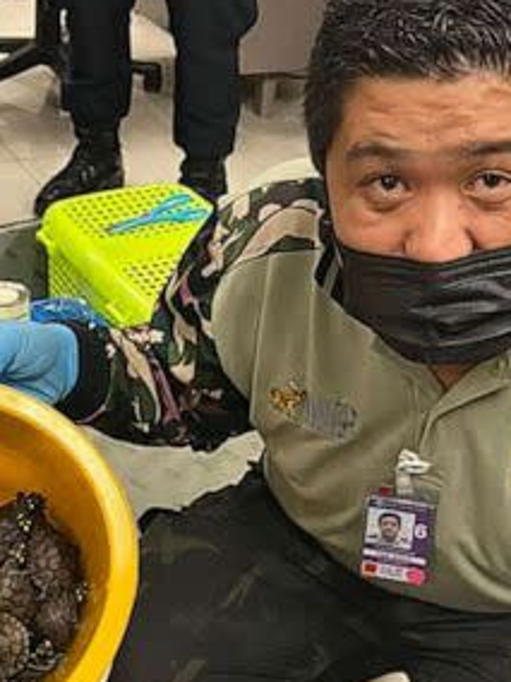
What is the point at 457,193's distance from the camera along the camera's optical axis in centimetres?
86

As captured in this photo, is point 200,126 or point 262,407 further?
point 200,126

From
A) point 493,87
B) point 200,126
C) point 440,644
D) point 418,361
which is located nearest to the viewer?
point 493,87

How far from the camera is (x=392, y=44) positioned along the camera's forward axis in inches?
32.7

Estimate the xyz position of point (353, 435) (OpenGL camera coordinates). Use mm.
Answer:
(98, -95, -1137)

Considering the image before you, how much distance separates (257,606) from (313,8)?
2295mm

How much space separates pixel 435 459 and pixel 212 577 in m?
0.30

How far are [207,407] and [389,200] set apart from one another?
0.42 m

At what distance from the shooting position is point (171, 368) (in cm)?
122

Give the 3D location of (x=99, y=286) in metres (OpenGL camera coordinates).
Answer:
(-0.25, 0.09, -1.83)

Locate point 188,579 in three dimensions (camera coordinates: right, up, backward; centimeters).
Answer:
(-7, -26, -122)

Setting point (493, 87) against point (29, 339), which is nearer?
point (493, 87)

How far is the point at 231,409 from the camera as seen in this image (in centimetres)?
124

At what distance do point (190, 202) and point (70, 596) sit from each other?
1086 mm

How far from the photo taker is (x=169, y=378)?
1223mm

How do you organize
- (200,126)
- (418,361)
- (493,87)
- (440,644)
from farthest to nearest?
1. (200,126)
2. (440,644)
3. (418,361)
4. (493,87)

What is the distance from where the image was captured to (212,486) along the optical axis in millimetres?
1794

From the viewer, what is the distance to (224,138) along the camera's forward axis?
252 centimetres

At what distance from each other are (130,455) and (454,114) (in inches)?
42.7

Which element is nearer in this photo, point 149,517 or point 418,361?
point 418,361

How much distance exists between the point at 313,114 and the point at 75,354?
1.25 feet

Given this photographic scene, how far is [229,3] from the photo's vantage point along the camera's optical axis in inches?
92.5

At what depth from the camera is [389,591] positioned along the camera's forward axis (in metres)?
1.21
